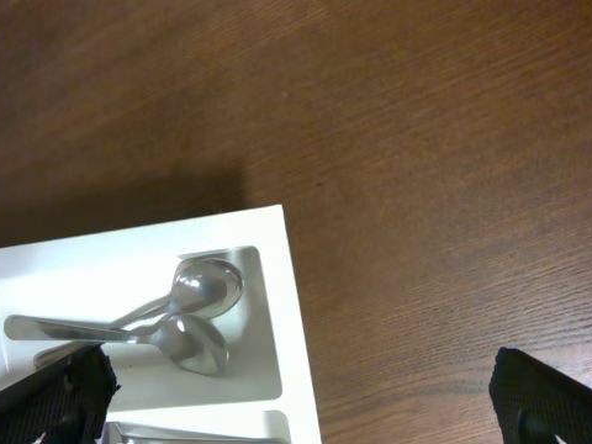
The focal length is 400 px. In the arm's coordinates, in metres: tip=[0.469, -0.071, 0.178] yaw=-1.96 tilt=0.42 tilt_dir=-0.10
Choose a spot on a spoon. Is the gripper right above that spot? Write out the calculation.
Spoon: pixel (186, 338)
Where the gripper would land: (333, 264)
Gap right in the picture: about -0.100 m
Gap up in the picture: about -0.051 m
Picture right, in the arm's axes = (cos(yaw), sin(yaw)) = (cos(-1.96), sin(-1.96)) = (-0.379, -0.925)
Picture up, in the arm's axes = (-sin(yaw), cos(yaw)) = (0.925, -0.379)
Move = gap right * picture right + gap up * picture up = -0.100 * (-0.379, -0.925) + (-0.051) * (0.925, -0.379) = (-0.009, 0.112) m
Target = tip + move = (0.469, -0.071) + (-0.009, 0.112) = (0.460, 0.041) m
Distance to move = sqrt((-0.009)^2 + 0.112^2) = 0.112 m
Lined up (within 0.02 m)? 0.112 >= 0.02, so no
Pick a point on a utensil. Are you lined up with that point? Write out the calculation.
Utensil: pixel (206, 291)
Where the gripper would land: (333, 264)
Gap right in the picture: about -0.086 m
Gap up in the picture: about -0.018 m
Picture right, in the arm's axes = (cos(yaw), sin(yaw)) = (cos(-1.96), sin(-1.96)) = (-0.379, -0.925)
Picture up, in the arm's axes = (-sin(yaw), cos(yaw)) = (0.925, -0.379)
Move = gap right * picture right + gap up * picture up = -0.086 * (-0.379, -0.925) + (-0.018) * (0.925, -0.379) = (0.016, 0.086) m
Target = tip + move = (0.469, -0.071) + (0.016, 0.086) = (0.485, 0.015) m
Distance to move = sqrt(0.016^2 + 0.086^2) = 0.087 m
Lined up (within 0.02 m)? 0.087 >= 0.02, so no
